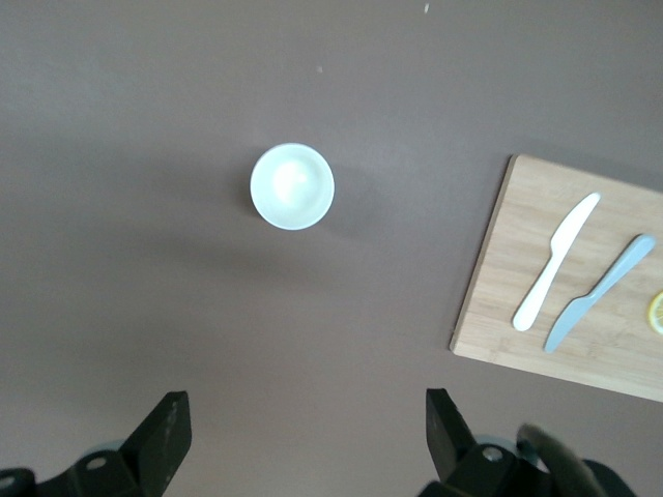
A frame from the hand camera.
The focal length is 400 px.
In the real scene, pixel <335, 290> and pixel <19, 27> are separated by 17 inches, point to point.
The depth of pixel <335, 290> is 18 inches.
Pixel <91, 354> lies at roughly 18 inches from the camera.
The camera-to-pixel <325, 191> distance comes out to 15 inches.
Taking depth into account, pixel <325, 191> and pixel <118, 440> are 16 inches apart.
